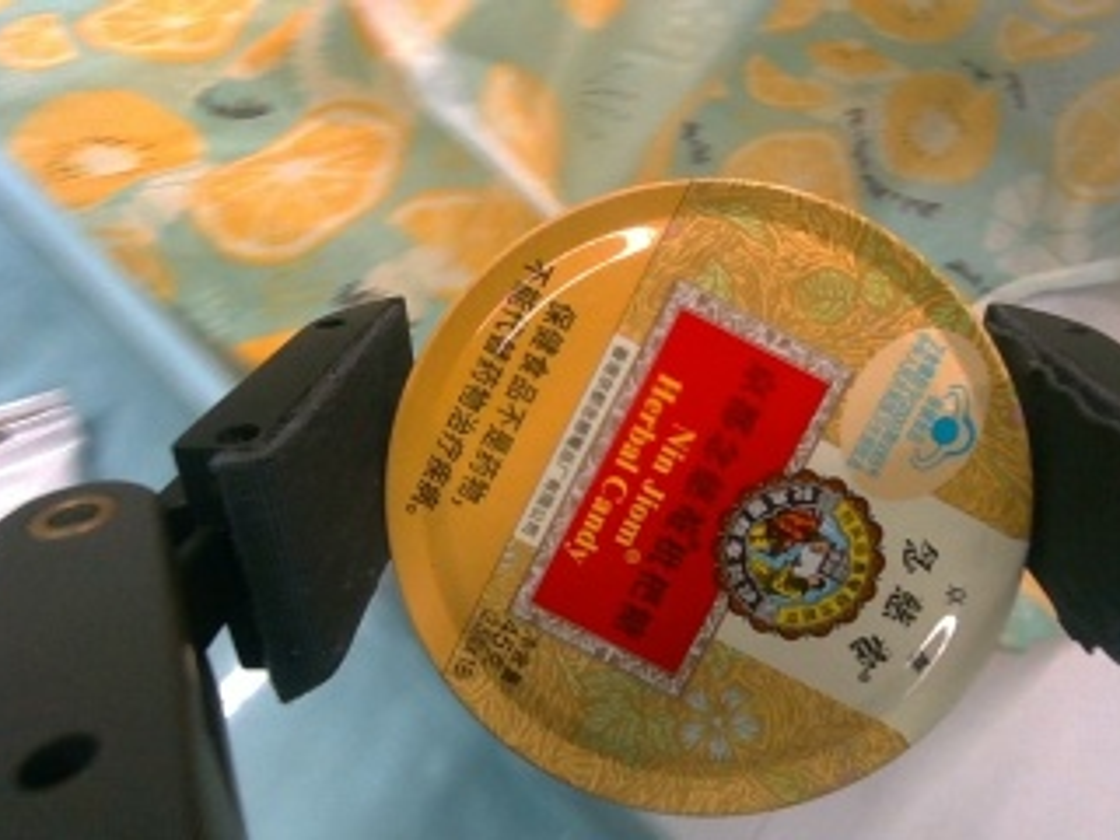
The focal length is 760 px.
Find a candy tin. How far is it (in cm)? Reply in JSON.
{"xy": [708, 481], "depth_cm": 7.5}
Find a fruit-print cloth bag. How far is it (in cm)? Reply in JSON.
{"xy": [302, 152], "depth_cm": 22.7}
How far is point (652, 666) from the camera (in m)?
0.077
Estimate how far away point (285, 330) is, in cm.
20.5
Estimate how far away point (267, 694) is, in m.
0.178
